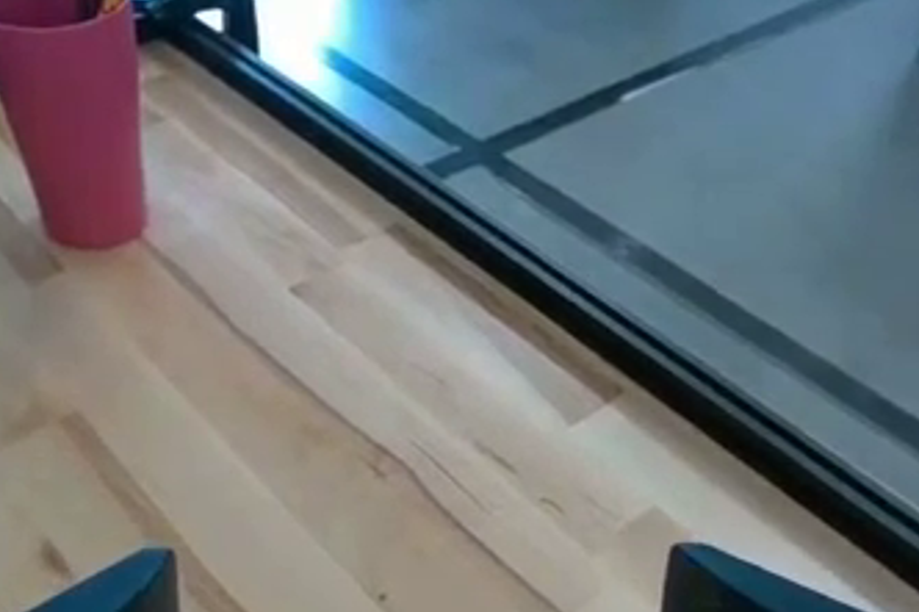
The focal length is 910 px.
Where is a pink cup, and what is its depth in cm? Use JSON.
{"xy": [65, 59], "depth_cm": 41.6}
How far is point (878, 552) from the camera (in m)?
0.385
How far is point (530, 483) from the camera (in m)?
0.408
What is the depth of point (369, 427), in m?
0.426
